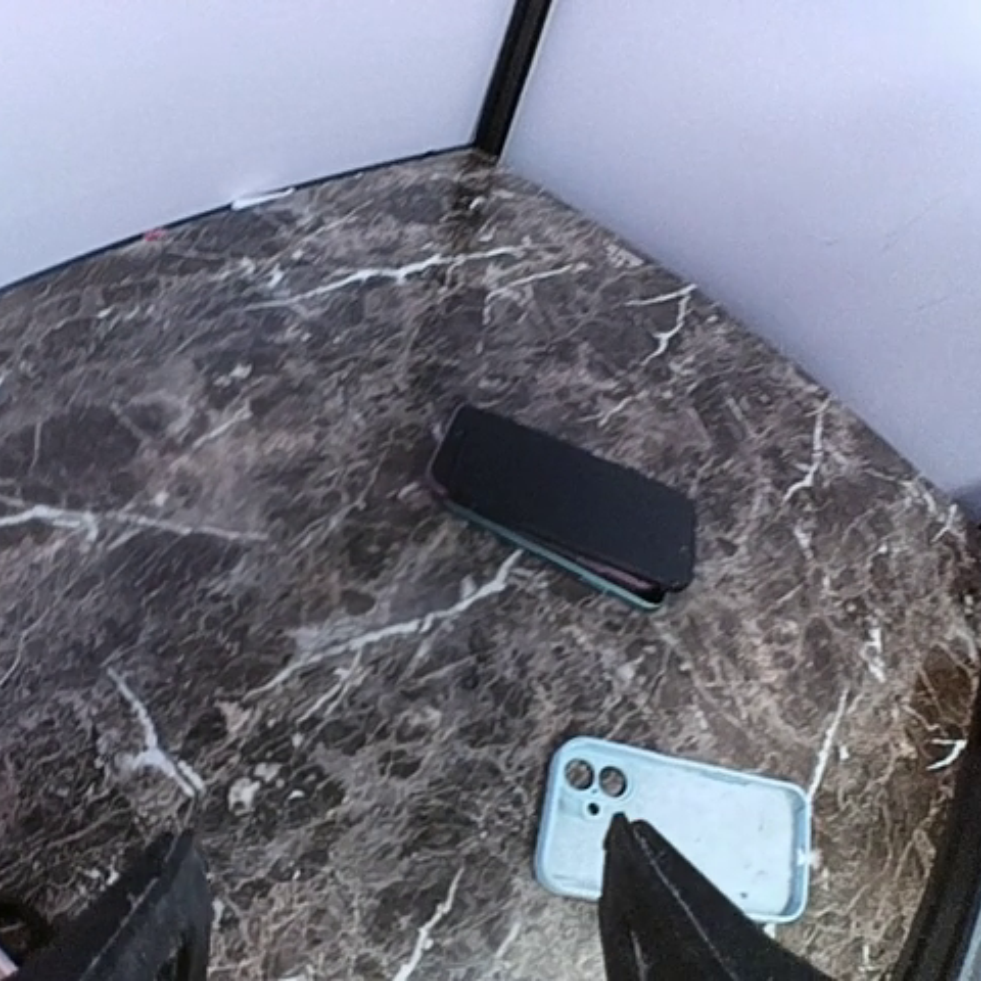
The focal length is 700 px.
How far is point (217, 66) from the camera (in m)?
0.468
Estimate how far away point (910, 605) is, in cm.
42.5
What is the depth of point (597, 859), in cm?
8.1
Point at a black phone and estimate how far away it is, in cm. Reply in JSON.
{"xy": [563, 499], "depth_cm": 38.2}
